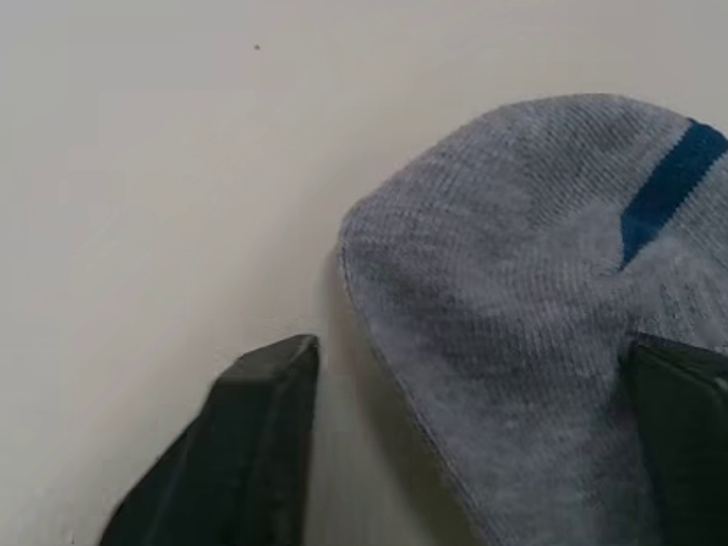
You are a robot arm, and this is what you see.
**Question:** Find the distance between the spot at (690,180) and the camera. I need it in inches.
**Answer:** 4.3 inches

**Question:** Let me know the depth of the spot at (425,420). I need it in inches.
**Answer:** 3.5 inches

**Question:** The spot at (263,508) is less than 1 inch from camera, true? (Y/N)
**Answer:** N

**Question:** Is it the spot at (282,296) or the spot at (476,455) that's closer to the camera?
**Answer:** the spot at (476,455)

